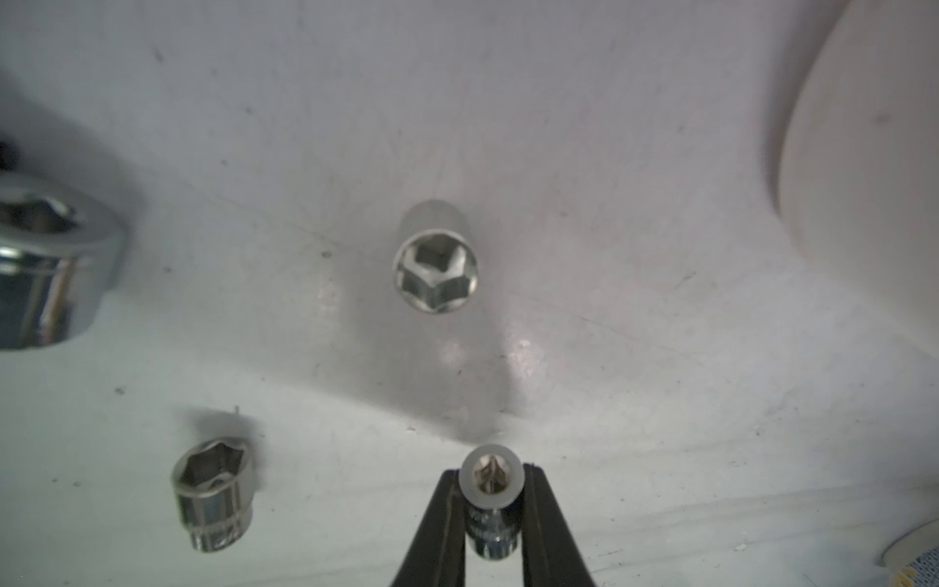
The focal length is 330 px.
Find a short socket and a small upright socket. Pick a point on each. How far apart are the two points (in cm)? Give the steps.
Short socket: pixel (213, 496), depth ≈ 8.0 cm
Small upright socket: pixel (492, 530), depth ≈ 7.9 cm
Gap across the image ≈ 6.8 cm
Depth gap = 8.0 − 7.9 = 0.1 cm
Distance = √(gap across the image² + depth gap²) = √(6.8² + 0.1²) = 6.8 cm
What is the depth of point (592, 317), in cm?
9.2
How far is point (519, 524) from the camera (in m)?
0.083
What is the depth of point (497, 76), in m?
0.061
